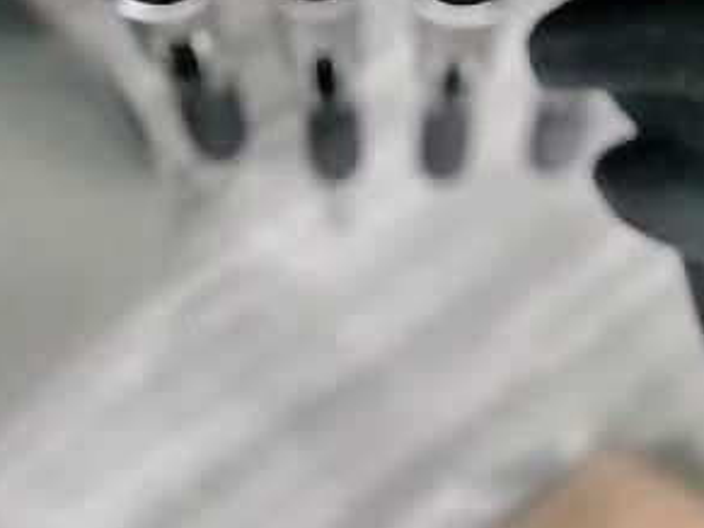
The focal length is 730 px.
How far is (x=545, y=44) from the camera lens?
0.079 meters

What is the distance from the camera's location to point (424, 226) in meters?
0.628

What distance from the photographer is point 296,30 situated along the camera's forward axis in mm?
150

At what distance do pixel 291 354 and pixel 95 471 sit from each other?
188 mm

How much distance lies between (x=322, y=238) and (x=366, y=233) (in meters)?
0.037

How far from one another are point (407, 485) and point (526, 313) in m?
0.190

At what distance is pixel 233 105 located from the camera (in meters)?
0.177

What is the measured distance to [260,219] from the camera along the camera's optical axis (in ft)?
1.970

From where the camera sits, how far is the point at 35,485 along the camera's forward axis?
590mm

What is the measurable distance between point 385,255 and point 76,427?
0.962 ft

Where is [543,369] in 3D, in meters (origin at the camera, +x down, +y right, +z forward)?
(0.097, 0.177, 0.666)

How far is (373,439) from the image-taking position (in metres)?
0.642

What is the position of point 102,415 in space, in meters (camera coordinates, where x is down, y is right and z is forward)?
(0.124, -0.205, 0.593)

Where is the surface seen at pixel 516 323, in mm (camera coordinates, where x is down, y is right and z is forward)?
(54, 149, 655)

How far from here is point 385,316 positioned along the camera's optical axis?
2.070ft

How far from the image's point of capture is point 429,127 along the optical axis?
0.175 m
